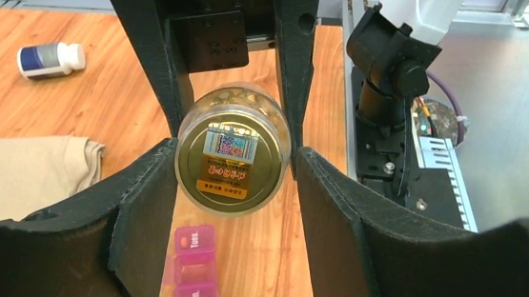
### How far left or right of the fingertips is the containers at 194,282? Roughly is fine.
Left 0.04 meters.

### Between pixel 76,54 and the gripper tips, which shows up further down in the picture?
The gripper tips.

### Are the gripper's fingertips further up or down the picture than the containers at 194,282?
Up.

